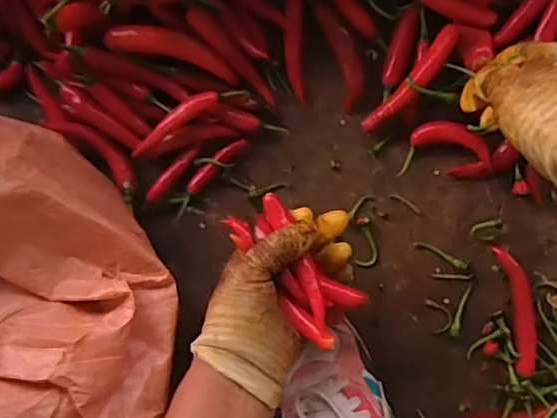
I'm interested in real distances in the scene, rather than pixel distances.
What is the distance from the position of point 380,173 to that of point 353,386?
18.0cm

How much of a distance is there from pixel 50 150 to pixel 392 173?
0.917ft

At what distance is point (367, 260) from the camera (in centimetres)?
49.0

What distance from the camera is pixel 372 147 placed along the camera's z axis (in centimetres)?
48.7

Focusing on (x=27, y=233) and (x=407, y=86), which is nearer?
(x=27, y=233)

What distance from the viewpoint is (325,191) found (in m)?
0.498

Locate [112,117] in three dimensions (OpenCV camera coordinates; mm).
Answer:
(-146, -80, 494)

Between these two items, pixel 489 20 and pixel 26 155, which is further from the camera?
pixel 489 20

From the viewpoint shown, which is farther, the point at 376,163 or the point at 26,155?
the point at 376,163

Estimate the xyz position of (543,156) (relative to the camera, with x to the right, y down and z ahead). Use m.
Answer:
(0.155, -0.031, 0.331)

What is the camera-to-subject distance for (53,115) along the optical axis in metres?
0.496

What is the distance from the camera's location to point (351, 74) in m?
0.481

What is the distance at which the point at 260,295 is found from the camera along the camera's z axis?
36.8cm

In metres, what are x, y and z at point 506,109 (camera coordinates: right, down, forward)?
(0.143, -0.062, 0.353)

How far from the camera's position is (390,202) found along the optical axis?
49.0cm

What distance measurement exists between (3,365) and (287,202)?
0.253 m

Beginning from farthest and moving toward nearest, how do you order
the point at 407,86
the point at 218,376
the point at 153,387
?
the point at 407,86 → the point at 153,387 → the point at 218,376

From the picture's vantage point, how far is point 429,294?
0.488 m

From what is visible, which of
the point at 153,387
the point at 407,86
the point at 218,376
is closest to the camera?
the point at 218,376

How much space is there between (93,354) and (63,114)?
9.09 inches

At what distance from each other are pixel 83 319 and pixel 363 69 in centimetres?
30.1

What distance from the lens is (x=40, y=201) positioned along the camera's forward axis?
1.261 ft

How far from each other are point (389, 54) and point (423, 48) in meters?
0.028
